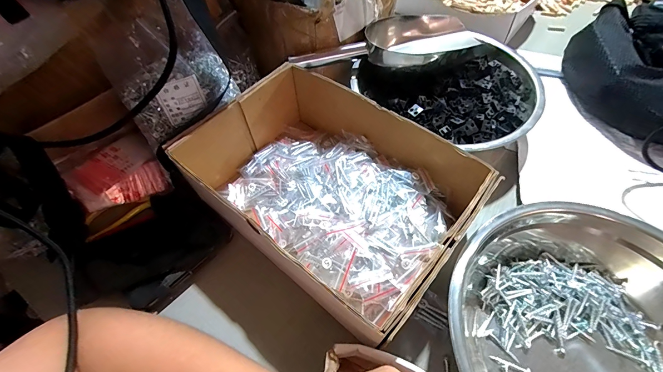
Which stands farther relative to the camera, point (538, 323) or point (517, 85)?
point (517, 85)

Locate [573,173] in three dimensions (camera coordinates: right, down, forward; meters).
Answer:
(0.319, -0.016, 0.413)

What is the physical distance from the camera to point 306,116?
473 millimetres

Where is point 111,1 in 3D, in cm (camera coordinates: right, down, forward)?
(-21.5, -18.0, 30.7)

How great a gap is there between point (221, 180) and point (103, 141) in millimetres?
145

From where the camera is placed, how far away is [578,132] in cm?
45.0

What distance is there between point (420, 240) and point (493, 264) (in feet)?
0.322

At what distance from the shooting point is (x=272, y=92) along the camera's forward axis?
0.401m

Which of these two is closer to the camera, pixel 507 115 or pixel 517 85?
pixel 507 115

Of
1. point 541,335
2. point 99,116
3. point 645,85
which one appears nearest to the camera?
point 541,335

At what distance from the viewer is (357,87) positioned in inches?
16.98

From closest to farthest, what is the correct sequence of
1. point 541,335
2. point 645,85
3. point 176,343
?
point 176,343
point 541,335
point 645,85

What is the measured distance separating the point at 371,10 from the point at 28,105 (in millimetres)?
408

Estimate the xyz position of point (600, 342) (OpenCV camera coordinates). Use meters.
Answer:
(0.265, 0.154, 0.309)

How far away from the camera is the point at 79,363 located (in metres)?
0.230

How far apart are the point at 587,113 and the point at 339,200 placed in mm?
410

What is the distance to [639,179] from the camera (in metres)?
0.401

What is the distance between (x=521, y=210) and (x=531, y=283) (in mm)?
81

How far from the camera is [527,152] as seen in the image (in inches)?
16.78

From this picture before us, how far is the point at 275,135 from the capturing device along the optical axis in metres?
0.449

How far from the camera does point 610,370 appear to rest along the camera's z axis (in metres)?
0.297

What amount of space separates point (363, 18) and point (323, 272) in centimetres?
34.2
